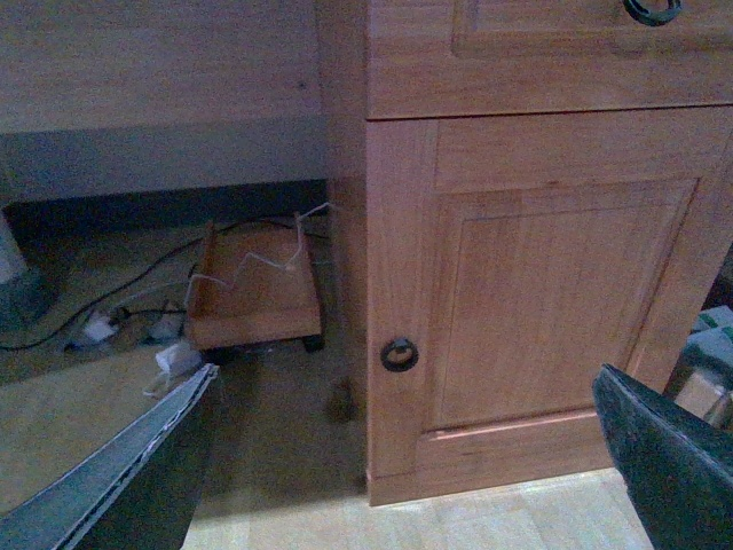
The spot at pixel (636, 392) vs the cabinet door @ (538, 288): is the first one nearer the camera? Reply YES or NO.
Answer: YES
which one closer to camera, the spot at pixel (523, 484) or the spot at pixel (585, 118)?
Answer: the spot at pixel (585, 118)
Identify whichever of the spot at pixel (441, 210) and the spot at pixel (60, 511) lies farther from the camera.
Answer: the spot at pixel (441, 210)
How far from the camera would you say the spot at pixel (157, 504) is?
Answer: around 75 millimetres
what's the real distance the cabinet door @ (538, 288) to the spot at pixel (636, 392)
Answer: around 384 millimetres
how far is it the spot at pixel (441, 210) to the spot at pixel (523, 484)
Answer: around 466 millimetres
Using depth, how far is the spot at pixel (60, 511) from the spot at pixel (157, 504)?
Answer: around 17 millimetres
